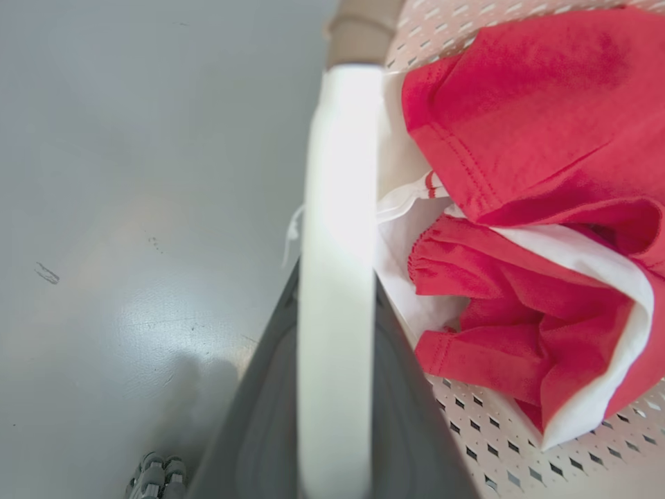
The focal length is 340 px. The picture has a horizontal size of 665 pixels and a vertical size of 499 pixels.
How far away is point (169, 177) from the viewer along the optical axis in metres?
0.32

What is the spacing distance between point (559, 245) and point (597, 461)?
0.383 ft

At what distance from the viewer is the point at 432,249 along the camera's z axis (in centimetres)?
16.8

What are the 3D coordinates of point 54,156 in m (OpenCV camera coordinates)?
(-0.247, -0.083, 0.284)

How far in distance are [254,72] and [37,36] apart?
18.3cm

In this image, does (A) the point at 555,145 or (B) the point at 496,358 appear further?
(B) the point at 496,358

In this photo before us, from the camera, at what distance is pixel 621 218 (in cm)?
13.2

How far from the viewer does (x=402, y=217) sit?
0.18 metres

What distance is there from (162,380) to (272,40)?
36.9 centimetres

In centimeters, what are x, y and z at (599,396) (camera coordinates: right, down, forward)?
(11.1, 6.1, 14.2)

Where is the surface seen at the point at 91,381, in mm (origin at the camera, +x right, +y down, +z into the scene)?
(-248, 136, 338)

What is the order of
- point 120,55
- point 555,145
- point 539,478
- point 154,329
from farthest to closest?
point 154,329 → point 120,55 → point 539,478 → point 555,145

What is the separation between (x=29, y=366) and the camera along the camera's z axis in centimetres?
31.6

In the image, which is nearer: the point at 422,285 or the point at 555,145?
the point at 555,145

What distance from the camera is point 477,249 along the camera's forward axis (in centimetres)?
15.3

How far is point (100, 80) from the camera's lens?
28.2 cm

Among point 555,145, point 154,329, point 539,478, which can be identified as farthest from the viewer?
point 154,329

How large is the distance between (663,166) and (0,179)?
0.44 meters

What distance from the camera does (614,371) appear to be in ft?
0.43

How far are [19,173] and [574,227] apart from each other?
15.89 inches

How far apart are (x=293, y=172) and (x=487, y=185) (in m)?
0.24

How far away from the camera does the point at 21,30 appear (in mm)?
254
